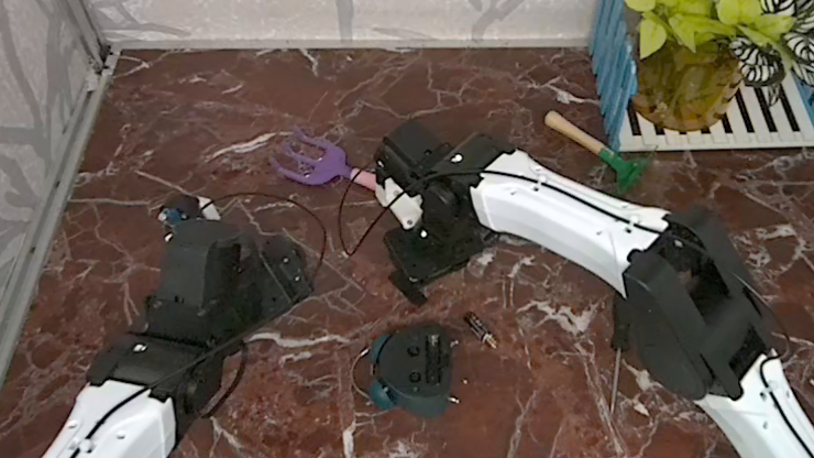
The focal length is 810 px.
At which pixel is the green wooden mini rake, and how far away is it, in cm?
(625, 171), 108.8 cm
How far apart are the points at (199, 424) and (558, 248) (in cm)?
46.8
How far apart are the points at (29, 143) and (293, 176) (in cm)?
36.7
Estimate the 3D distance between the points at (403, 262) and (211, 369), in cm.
29.0
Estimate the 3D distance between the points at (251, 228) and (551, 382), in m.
0.418
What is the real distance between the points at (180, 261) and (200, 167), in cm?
47.7
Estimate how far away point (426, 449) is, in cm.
85.7
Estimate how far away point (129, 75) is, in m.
1.208
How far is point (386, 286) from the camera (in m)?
0.979
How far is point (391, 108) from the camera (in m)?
1.161
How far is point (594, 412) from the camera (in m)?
0.882
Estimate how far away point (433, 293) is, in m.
0.974
